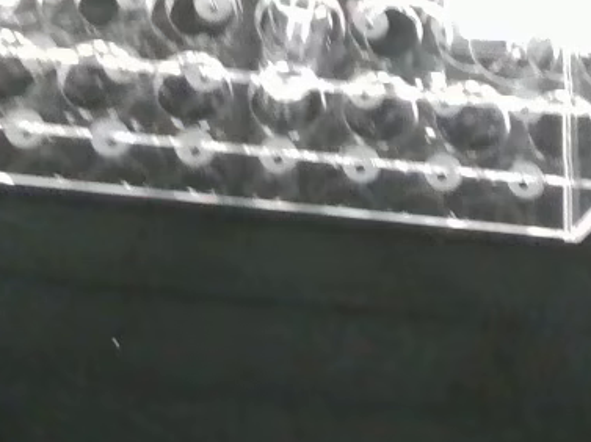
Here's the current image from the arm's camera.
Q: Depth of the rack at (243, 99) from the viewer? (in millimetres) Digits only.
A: 246
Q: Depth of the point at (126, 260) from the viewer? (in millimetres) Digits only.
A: 262
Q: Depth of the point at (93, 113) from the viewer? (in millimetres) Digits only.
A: 243
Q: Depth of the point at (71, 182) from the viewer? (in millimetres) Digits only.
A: 269
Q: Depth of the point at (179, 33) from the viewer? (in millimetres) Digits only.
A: 231
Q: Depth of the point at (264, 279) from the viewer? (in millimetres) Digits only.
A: 264
